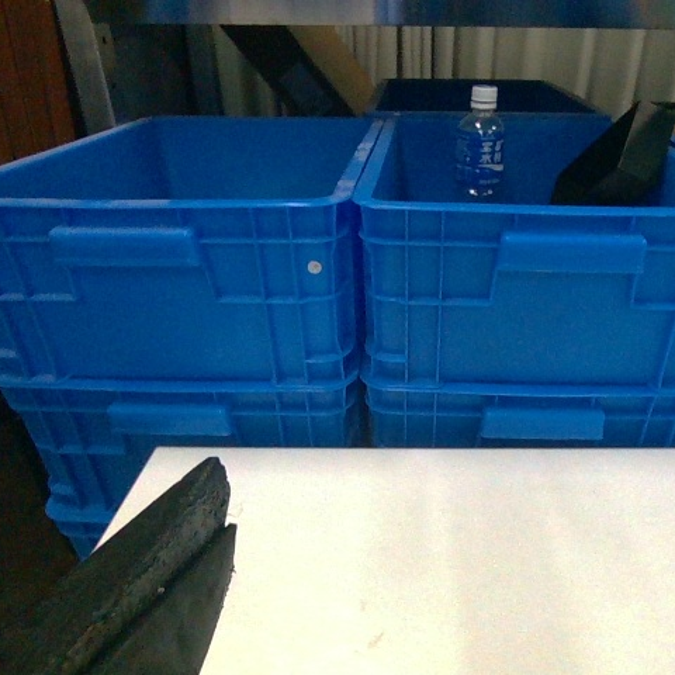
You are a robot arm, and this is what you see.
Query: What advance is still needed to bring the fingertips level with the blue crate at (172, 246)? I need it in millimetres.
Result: That'd be 307 millimetres.
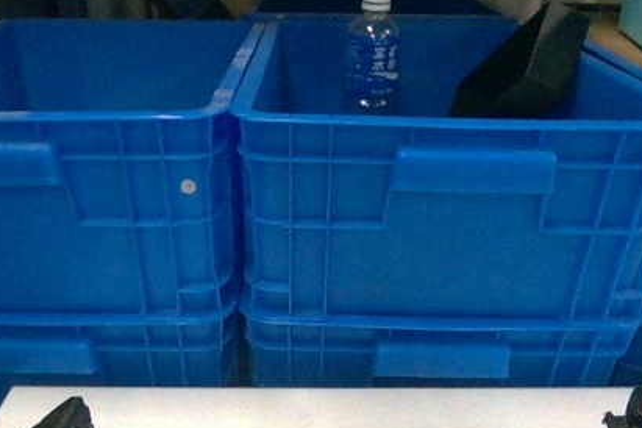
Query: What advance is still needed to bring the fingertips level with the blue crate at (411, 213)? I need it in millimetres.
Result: That'd be 321 millimetres.
